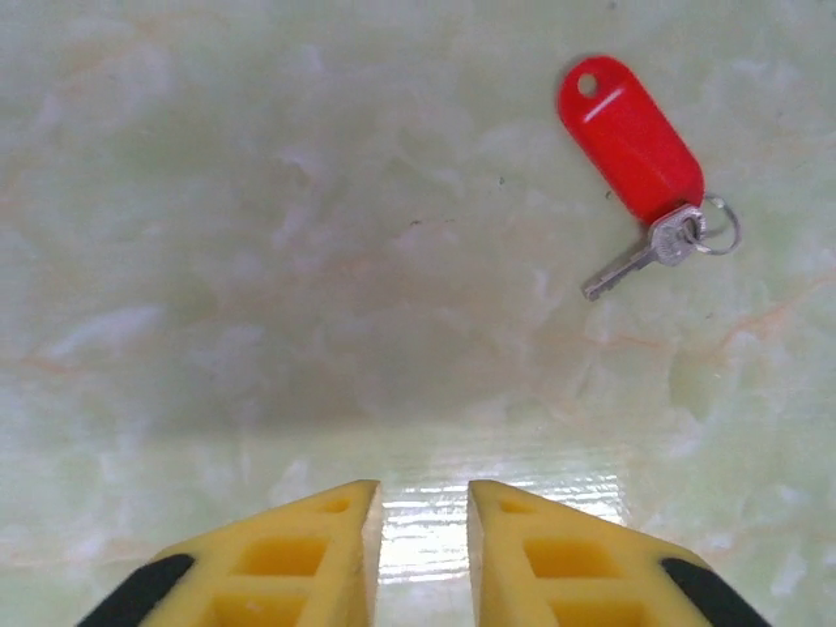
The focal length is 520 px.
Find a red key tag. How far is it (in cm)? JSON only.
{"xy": [608, 111], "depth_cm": 13.0}
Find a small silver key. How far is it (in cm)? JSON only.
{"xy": [666, 244], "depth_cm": 13.6}
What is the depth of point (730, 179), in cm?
13.6
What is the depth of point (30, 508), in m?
0.130
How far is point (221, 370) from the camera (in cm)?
13.1
